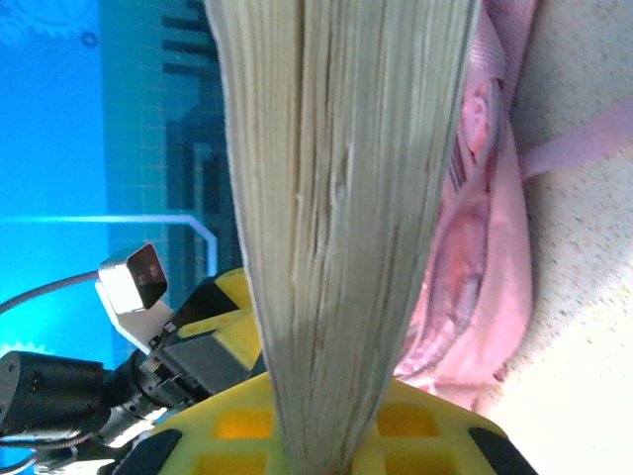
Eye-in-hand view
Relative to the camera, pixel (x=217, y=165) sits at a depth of eighty centimetres.
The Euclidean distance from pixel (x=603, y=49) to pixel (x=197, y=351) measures thirty-two centimetres.
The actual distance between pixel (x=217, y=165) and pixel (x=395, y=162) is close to seventy-nine centimetres.
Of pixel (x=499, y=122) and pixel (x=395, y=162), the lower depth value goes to pixel (x=395, y=162).
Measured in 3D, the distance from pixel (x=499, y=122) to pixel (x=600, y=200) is eight centimetres.
